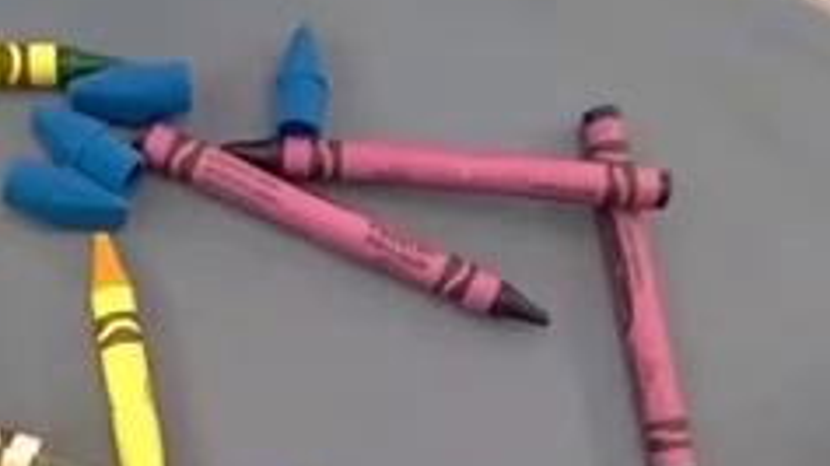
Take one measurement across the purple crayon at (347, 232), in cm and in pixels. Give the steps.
Physical span ≈ 9.0 cm
Edges: (146, 140), (544, 322)
Span in the image = √((544 - 146)² + (322 - 140)²) = 438 px
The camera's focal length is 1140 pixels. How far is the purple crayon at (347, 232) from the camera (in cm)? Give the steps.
Distance = focal length × physical span / span in the image = 1140 × 9.0 / 438 = 23.4 cm
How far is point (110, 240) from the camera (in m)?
0.226
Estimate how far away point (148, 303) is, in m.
0.229
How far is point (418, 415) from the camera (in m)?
0.231
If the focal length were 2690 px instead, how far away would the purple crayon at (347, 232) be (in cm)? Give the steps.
Distance = focal length × physical span / span in the image = 2690 × 9.0 / 438 = 55.3 cm
